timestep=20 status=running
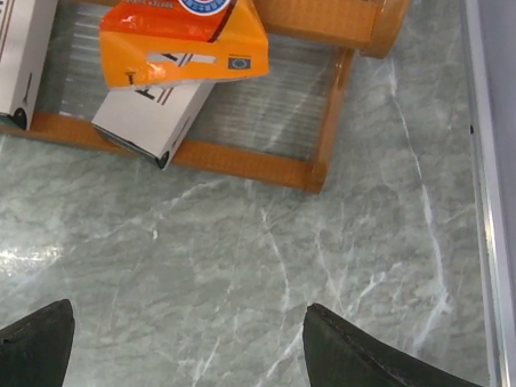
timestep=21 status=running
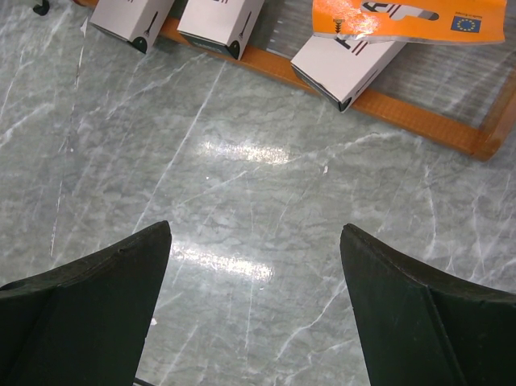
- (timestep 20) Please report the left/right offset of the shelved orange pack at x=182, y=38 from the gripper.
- Left 0.003 m
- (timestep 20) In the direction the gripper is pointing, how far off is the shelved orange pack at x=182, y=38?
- ~0.111 m
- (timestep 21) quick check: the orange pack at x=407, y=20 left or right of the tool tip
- Right
